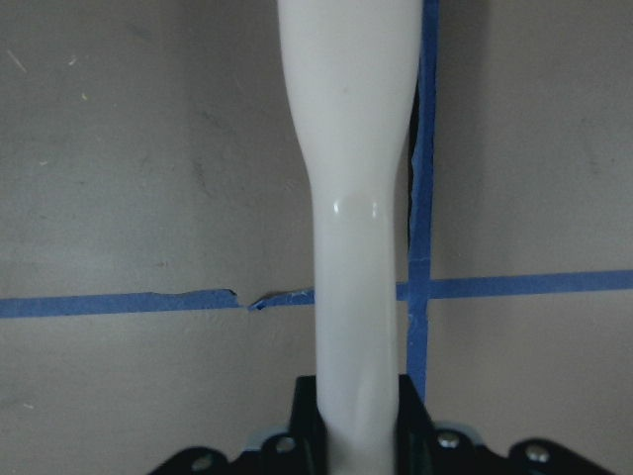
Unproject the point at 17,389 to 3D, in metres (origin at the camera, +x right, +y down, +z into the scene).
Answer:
(-0.151, 0.075, 0.229)

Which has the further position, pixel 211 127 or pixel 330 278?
pixel 211 127

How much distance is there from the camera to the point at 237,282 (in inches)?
8.21

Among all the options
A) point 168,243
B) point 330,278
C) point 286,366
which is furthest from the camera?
point 286,366

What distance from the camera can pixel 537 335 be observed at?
21.9 cm

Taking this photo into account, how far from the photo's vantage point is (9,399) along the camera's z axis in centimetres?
23.1

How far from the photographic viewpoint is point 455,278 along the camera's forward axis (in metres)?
0.208

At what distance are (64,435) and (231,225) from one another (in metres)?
0.151

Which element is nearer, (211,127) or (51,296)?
(211,127)

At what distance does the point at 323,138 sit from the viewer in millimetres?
131

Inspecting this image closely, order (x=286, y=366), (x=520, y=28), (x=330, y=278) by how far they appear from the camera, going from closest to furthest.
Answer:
(x=330, y=278) → (x=520, y=28) → (x=286, y=366)

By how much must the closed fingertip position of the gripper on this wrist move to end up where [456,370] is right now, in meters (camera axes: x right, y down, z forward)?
(0.056, 0.007, 0.065)

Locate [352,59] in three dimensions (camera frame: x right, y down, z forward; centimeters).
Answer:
(0.9, -4.8, 12.4)

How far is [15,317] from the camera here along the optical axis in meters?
0.215

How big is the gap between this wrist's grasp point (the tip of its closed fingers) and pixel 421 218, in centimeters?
8.3

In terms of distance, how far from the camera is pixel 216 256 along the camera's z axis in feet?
0.670

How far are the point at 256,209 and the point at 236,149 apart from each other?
26 mm

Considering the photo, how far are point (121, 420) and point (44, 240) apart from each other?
0.330 feet

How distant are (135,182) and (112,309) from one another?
2.48 inches

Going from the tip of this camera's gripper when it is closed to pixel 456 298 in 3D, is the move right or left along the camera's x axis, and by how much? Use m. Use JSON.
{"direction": "right", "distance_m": 0.052}

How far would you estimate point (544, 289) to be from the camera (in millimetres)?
210

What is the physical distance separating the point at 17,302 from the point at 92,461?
9.8 cm

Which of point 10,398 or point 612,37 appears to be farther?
point 10,398

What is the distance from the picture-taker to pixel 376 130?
0.420ft

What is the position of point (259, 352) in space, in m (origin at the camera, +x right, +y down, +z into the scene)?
(-0.028, 0.055, 0.222)

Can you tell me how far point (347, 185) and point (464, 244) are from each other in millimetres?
94

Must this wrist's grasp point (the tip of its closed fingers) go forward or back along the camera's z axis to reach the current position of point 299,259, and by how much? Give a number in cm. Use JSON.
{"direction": "forward", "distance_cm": 4.4}
